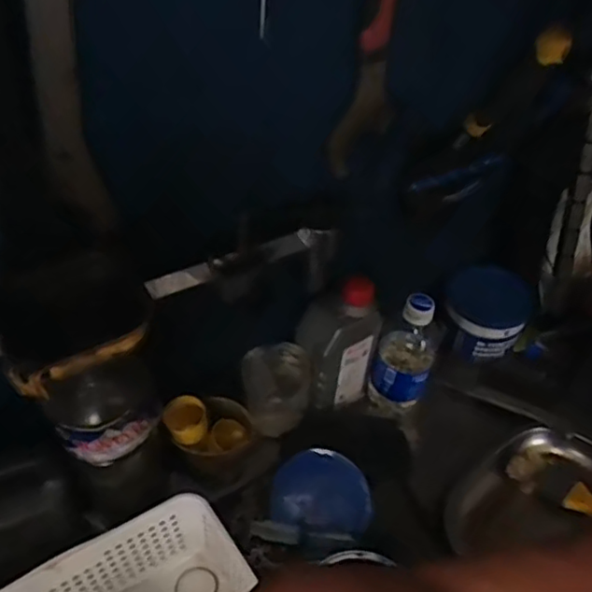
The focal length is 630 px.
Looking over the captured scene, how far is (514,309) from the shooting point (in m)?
0.765

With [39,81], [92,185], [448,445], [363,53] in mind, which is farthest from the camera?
[448,445]

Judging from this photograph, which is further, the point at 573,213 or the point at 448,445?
the point at 448,445

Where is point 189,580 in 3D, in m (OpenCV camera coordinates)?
(-0.096, 0.255, 0.564)

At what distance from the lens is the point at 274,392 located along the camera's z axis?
0.718 metres

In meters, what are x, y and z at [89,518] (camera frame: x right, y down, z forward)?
(-0.175, 0.188, 0.531)

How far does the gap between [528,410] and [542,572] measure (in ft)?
1.355

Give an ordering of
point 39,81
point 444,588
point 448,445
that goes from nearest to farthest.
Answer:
point 444,588
point 39,81
point 448,445

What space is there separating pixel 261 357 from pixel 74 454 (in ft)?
0.825

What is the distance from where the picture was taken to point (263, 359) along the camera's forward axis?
2.254ft

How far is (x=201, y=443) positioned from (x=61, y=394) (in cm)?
18.1

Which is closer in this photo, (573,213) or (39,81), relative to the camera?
(39,81)

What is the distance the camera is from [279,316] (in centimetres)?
63.4

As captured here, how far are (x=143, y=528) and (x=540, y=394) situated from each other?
46.8 centimetres

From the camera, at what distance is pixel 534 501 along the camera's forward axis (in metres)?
0.651

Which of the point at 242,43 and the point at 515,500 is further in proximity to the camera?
the point at 515,500

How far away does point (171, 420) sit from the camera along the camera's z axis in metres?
0.595

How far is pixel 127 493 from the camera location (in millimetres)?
530

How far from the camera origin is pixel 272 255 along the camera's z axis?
0.551m

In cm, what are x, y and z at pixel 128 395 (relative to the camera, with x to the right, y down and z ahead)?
(-12.6, 7.5, 47.2)

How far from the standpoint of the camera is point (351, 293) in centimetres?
62.7

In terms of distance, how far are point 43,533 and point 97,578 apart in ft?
0.205

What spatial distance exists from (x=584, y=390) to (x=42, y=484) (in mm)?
587
